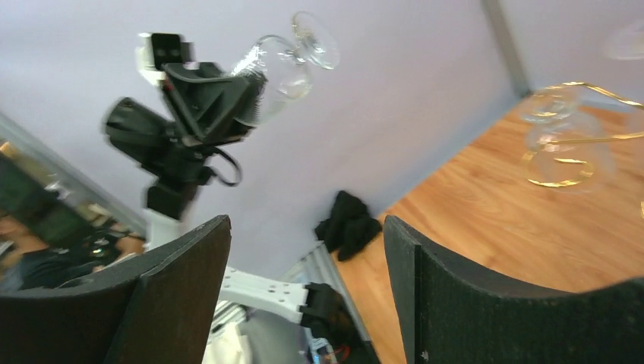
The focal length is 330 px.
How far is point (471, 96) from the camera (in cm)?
90.1
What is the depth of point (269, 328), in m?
0.859
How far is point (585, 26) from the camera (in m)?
0.654
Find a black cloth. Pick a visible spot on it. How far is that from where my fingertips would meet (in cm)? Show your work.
Where the fingertips would meet: at (305, 223), depth ≈ 14.9 cm
Black cloth: at (349, 220), depth ≈ 88.1 cm
Ahead = object depth - fingertip depth = 88.1 - 14.9 = 73.2 cm
Right of the fingertips ≈ 8.9 cm
Down from the fingertips ≈ 8.9 cm
Total distance = √(ahead² + right² + down²) = √(73.2² + 8.9² + 8.9²) = 74.3 cm
